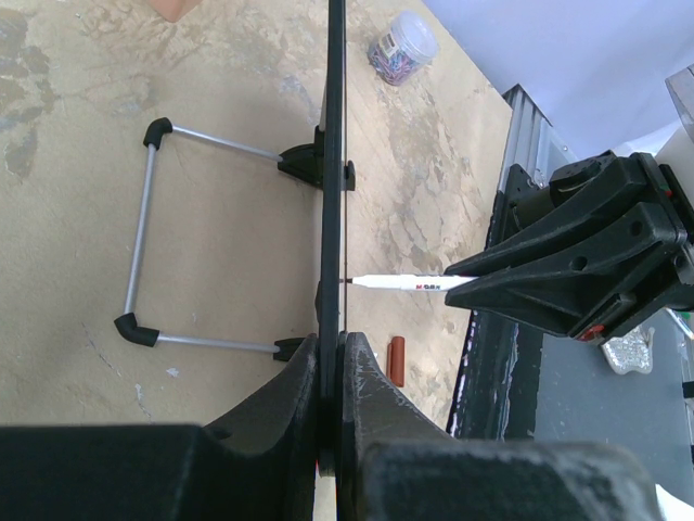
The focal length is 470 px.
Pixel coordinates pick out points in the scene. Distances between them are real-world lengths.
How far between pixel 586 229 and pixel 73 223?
295mm

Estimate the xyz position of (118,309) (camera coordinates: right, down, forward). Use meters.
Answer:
(-0.134, 0.029, 0.279)

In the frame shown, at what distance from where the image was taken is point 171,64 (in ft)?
1.18

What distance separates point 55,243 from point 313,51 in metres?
0.32

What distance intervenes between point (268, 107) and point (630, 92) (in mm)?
611

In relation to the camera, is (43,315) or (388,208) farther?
(388,208)

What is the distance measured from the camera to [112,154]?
0.31 metres

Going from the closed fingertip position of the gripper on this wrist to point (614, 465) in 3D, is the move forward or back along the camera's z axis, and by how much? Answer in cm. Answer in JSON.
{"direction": "back", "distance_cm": 11.6}

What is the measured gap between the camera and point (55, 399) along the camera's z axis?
245 millimetres

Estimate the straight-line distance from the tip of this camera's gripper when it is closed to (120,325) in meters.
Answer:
0.18

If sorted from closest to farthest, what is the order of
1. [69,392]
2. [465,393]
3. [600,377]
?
1. [69,392]
2. [465,393]
3. [600,377]

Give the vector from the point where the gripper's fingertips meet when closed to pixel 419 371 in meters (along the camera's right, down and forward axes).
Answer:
(0.067, 0.072, 0.262)

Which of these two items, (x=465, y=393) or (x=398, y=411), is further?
(x=465, y=393)

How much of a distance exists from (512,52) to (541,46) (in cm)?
4.4

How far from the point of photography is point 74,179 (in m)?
0.29

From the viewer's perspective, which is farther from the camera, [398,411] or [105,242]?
[105,242]

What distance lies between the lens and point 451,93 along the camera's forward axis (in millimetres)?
624

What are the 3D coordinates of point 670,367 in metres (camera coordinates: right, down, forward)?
(0.562, 0.185, 0.777)

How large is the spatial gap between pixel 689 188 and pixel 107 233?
32.2 centimetres

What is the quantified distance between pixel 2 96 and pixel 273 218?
0.600 ft

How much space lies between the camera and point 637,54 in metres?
0.67

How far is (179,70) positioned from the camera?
0.36 meters

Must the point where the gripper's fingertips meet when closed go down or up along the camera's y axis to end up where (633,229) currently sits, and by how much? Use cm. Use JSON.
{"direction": "up", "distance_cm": 4.2}

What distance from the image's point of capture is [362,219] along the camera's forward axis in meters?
0.43

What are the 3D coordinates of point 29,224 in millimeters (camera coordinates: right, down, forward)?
(-177, -20, 265)

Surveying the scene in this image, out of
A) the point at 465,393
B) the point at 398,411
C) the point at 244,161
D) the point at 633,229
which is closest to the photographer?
the point at 398,411

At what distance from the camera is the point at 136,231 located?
0.30m
